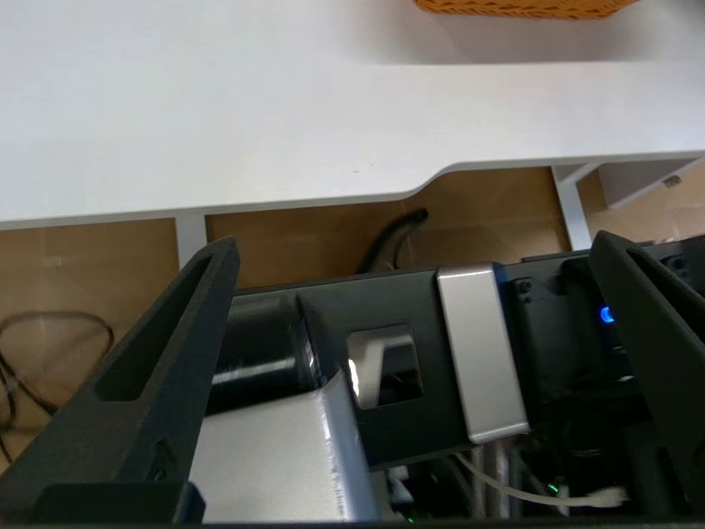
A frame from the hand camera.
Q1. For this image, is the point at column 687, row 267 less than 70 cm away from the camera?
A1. yep

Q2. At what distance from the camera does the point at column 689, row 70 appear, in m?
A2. 0.504 m

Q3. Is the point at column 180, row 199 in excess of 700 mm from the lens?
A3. nope

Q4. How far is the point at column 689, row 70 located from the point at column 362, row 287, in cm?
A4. 45.4 cm

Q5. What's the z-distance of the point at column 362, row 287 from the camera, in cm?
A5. 39.0 cm

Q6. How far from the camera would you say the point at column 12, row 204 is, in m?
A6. 0.350 m

